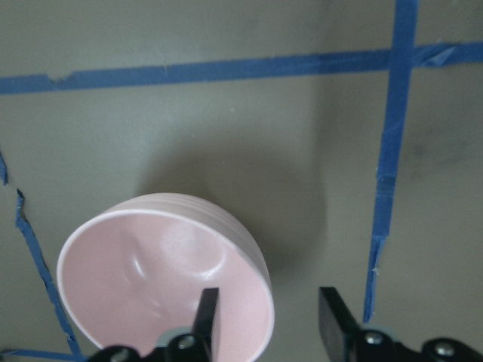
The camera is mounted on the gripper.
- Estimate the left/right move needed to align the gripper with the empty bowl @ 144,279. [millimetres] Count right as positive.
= -81
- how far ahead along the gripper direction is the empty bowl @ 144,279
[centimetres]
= 8.1
